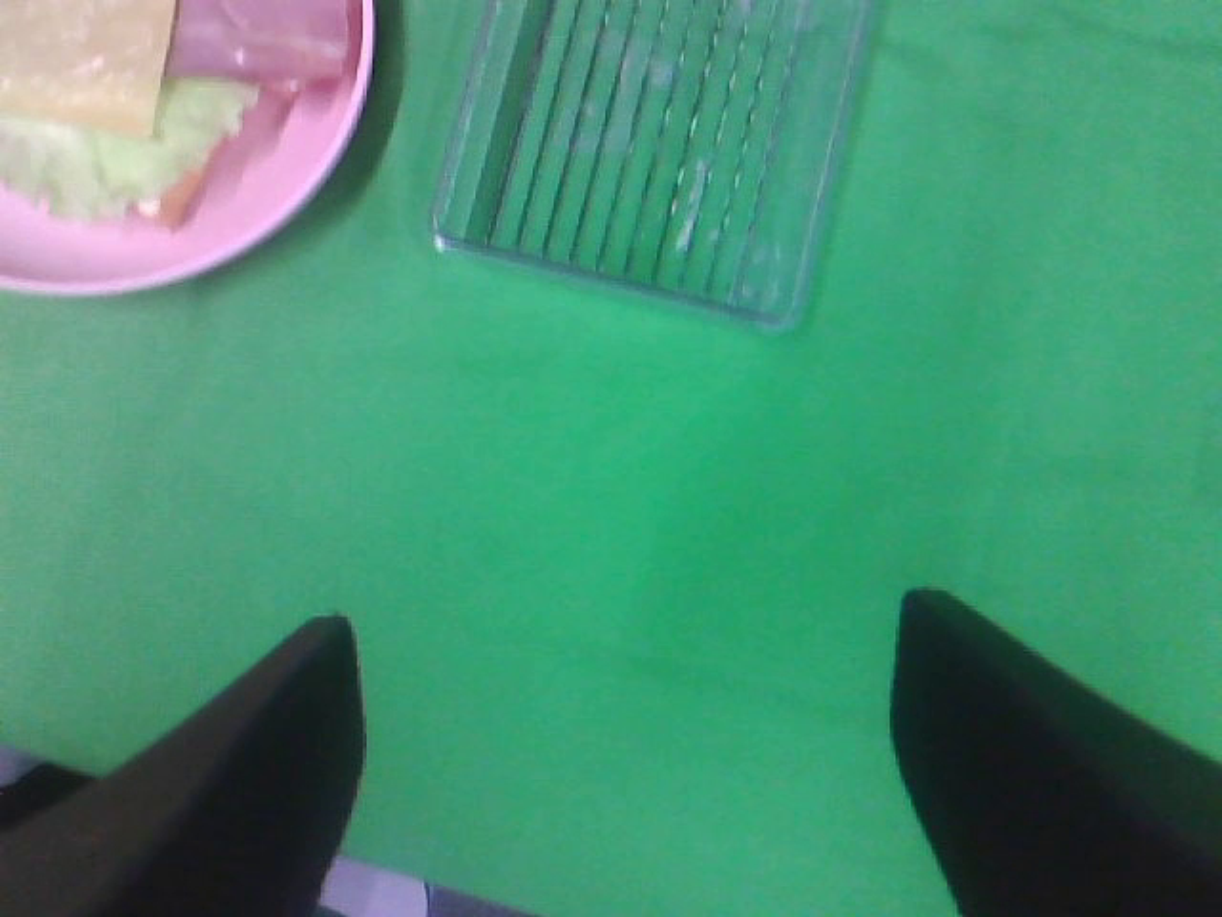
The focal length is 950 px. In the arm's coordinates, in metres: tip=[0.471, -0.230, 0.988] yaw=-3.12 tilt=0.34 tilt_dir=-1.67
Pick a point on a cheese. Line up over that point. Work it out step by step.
Cheese: at (83, 62)
Where the gripper would land: (566, 483)
Offset right in the image ~ -0.170 m
Offset up in the image ~ 0.149 m
Image right, in the arm's axes = (cos(yaw), sin(yaw)) = (cos(-3.12), sin(-3.12)) = (-1.000, -0.022)
Image up, in the arm's axes = (-sin(yaw), cos(yaw)) = (0.022, -1.000)
Move = offset right * image right + offset up * image up = -0.170 * (-1.000, -0.022) + 0.149 * (0.022, -1.000) = (0.173, -0.145) m
New position = tip + move = (0.471, -0.230) + (0.173, -0.145) = (0.644, -0.375) m
Distance to move = sqrt(0.173**2 + (-0.145)**2) = 0.226 m
Lined up already (within 0.02 m)? 0.226 >= 0.02, so no
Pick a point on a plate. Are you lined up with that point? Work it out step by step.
Plate: at (264, 176)
Where the gripper would land: (566, 483)
Offset right in the image ~ -0.114 m
Offset up in the image ~ 0.114 m
Image right, in the arm's axes = (cos(yaw), sin(yaw)) = (cos(-3.12), sin(-3.12)) = (-1.000, -0.022)
Image up, in the arm's axes = (-sin(yaw), cos(yaw)) = (0.022, -1.000)
Move = offset right * image right + offset up * image up = -0.114 * (-1.000, -0.022) + 0.114 * (0.022, -1.000) = (0.117, -0.111) m
New position = tip + move = (0.471, -0.230) + (0.117, -0.111) = (0.588, -0.341) m
Distance to move = sqrt(0.117**2 + (-0.111)**2) = 0.161 m
Lined up (within 0.02 m)? 0.161 >= 0.02, so no
